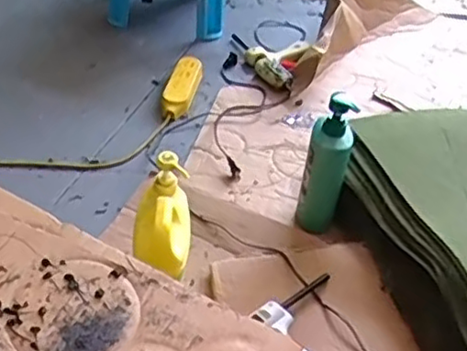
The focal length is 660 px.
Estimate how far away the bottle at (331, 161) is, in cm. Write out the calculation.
Endpoints: (342, 92), (313, 233)
Actual size ≈ 23.5 cm
Size in the image = √((342 - 313)² + (233 - 92)²) = 144 px
Distance from the camera = focal length · actual size / size in the image = 660 · 23.5 / 144 = 107.7 cm
